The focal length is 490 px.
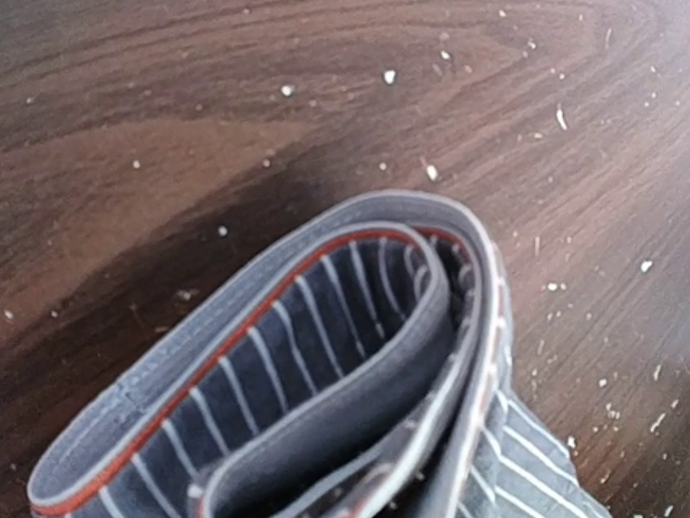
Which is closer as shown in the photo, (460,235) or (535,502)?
(460,235)

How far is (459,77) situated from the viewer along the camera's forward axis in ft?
0.41

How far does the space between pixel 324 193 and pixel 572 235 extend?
0.08 m

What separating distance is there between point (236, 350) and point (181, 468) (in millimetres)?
22

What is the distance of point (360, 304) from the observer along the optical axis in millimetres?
90

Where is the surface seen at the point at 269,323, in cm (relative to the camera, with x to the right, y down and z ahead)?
(-1.3, 1.1, 8.4)

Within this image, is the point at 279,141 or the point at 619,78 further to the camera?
the point at 619,78

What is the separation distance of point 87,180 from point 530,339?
115 millimetres

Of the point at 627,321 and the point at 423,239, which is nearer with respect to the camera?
the point at 423,239

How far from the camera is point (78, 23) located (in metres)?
0.08

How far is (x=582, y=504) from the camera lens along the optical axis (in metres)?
0.12

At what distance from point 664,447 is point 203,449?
18.8 cm

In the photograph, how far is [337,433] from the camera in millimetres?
74

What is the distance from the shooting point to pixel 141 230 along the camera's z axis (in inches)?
3.32

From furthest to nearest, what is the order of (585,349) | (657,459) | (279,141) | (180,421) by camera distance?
1. (657,459)
2. (585,349)
3. (279,141)
4. (180,421)

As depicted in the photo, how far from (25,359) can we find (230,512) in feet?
0.15

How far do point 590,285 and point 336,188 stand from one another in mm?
93

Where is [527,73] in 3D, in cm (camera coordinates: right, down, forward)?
(5.7, -5.9, 13.8)

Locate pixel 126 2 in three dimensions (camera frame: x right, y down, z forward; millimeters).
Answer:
(-46, -53, 85)

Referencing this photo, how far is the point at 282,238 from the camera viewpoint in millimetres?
97

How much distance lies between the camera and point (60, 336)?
7.6 centimetres

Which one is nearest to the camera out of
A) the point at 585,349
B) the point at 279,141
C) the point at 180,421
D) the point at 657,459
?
the point at 180,421

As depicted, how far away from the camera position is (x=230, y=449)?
78mm
